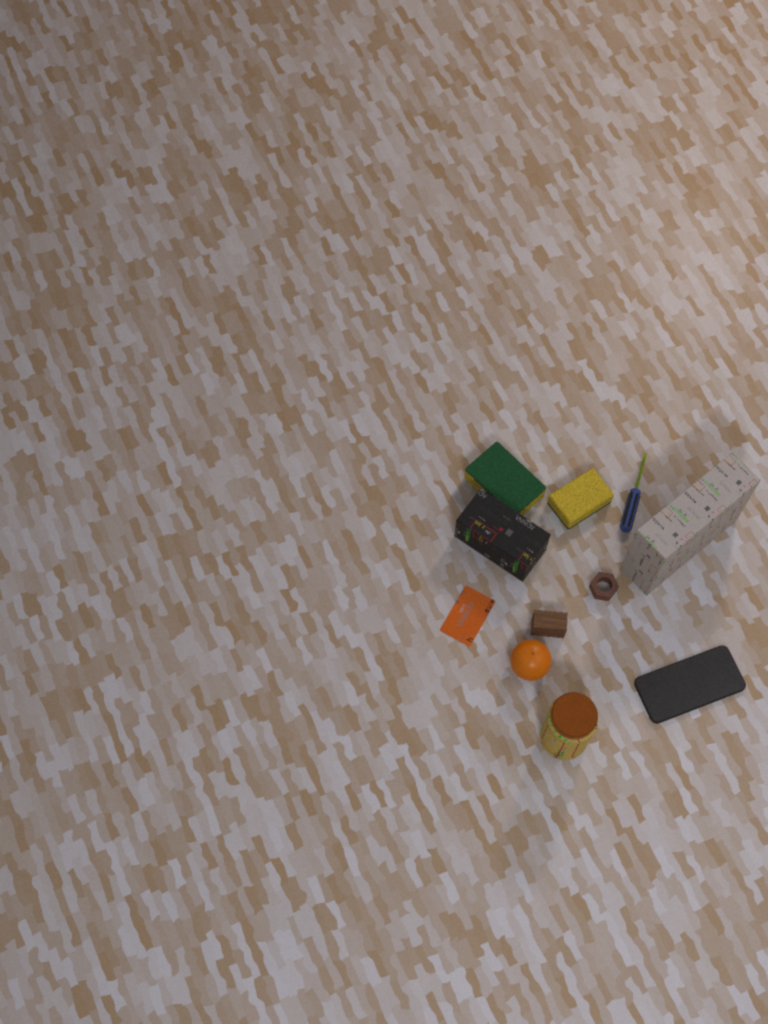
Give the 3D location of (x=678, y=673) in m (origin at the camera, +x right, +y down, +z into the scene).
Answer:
(0.447, 0.245, 2.168)

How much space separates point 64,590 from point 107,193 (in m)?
0.742

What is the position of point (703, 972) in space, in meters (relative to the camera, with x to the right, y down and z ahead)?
(0.448, 0.646, 2.005)

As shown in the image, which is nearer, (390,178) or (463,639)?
(463,639)

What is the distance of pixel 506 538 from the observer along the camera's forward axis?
86.13 inches

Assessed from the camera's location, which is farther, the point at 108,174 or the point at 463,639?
the point at 108,174

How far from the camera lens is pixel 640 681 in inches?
85.15

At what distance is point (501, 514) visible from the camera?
7.229 feet

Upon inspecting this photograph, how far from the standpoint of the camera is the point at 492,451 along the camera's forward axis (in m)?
2.284

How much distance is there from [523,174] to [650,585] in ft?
2.656

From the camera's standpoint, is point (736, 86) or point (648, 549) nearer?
point (648, 549)

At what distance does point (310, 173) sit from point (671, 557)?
967 mm

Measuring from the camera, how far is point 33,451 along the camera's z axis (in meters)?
2.316

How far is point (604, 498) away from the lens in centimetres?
225.6

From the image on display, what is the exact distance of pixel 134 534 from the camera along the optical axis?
2.260 m

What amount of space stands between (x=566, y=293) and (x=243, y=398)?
0.580 m

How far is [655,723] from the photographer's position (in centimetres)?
214.3
